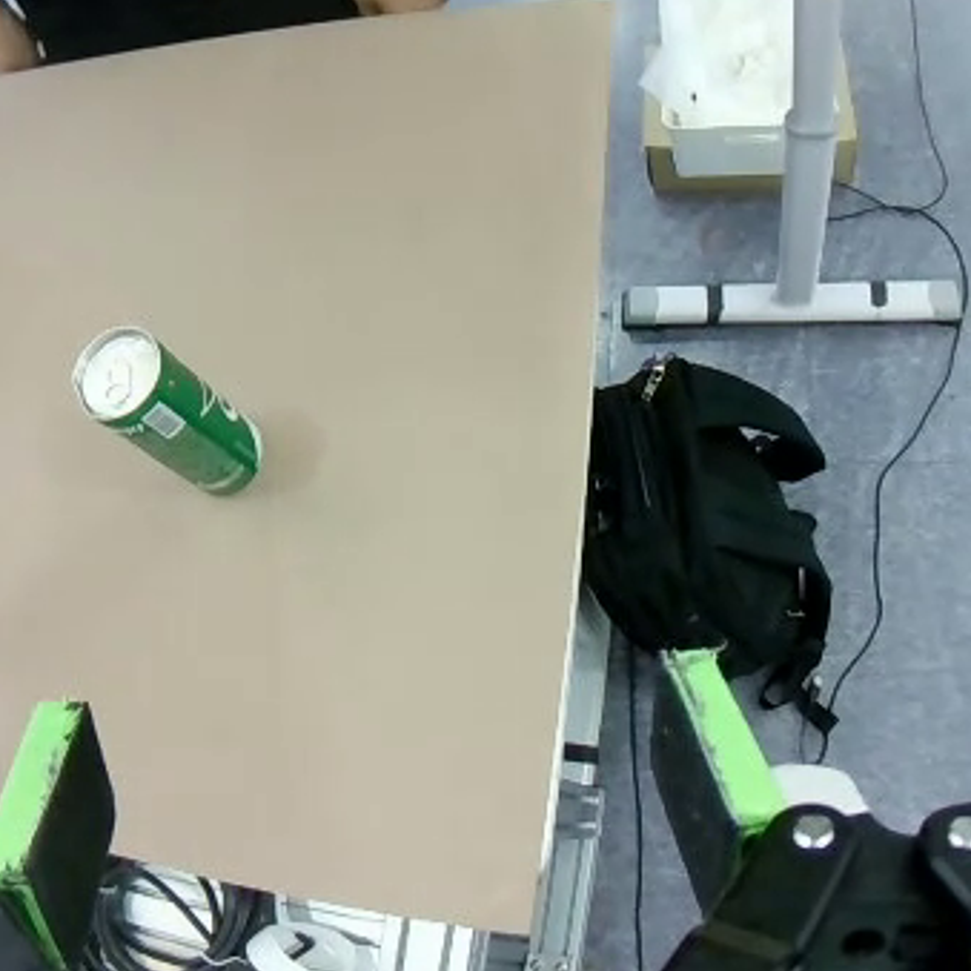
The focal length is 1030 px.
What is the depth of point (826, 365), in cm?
144.5
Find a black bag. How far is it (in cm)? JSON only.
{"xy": [700, 522], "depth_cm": 104.4}
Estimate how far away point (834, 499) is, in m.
1.359
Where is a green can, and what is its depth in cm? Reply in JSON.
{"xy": [170, 416], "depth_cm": 52.7}
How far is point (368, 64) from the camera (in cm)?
73.9
